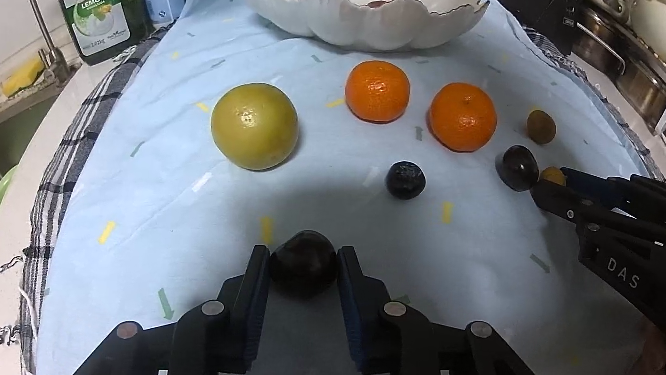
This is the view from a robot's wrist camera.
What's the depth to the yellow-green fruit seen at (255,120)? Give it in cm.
About 14.0 cm.

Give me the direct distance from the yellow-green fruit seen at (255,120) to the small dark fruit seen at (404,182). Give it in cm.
Somewhere around 8.3 cm.

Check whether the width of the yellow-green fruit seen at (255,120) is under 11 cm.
Yep

